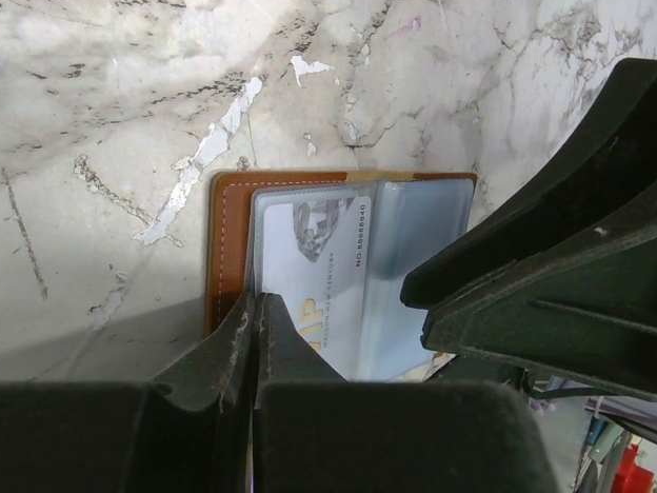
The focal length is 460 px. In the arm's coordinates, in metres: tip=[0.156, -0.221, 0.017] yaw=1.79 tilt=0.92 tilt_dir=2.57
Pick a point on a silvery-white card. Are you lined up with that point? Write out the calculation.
Silvery-white card: at (314, 245)
Where the gripper would land if lowered vertically: (245, 296)
Gap right in the image: about 0.026 m
Gap up in the image: about 0.014 m
Image right, in the arm's axes = (cos(yaw), sin(yaw)) = (cos(1.79), sin(1.79)) = (-0.217, 0.976)
Image up, in the arm's axes = (-sin(yaw), cos(yaw)) = (-0.976, -0.217)
Move = gap right * image right + gap up * image up = 0.026 * (-0.217, 0.976) + 0.014 * (-0.976, -0.217) = (-0.019, 0.022) m
Goal = tip + move = (0.156, -0.221) + (-0.019, 0.022) = (0.137, -0.199) m
Length of the move = sqrt((-0.019)^2 + 0.022^2) = 0.029 m
Lined up (within 0.02 m)? 0.029 >= 0.02, so no
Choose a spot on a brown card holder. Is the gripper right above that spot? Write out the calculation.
Brown card holder: at (234, 186)
Where the gripper would land if lowered vertically: (245, 296)
Gap right in the image: about -0.007 m
Gap up in the image: about 0.038 m
Image right, in the arm's axes = (cos(yaw), sin(yaw)) = (cos(1.79), sin(1.79)) = (-0.217, 0.976)
Image up, in the arm's axes = (-sin(yaw), cos(yaw)) = (-0.976, -0.217)
Move = gap right * image right + gap up * image up = -0.007 * (-0.217, 0.976) + 0.038 * (-0.976, -0.217) = (-0.036, -0.015) m
Goal = tip + move = (0.156, -0.221) + (-0.036, -0.015) = (0.120, -0.236) m
Length of the move = sqrt((-0.036)^2 + (-0.015)^2) = 0.039 m
Lined up (within 0.02 m)? 0.039 >= 0.02, so no
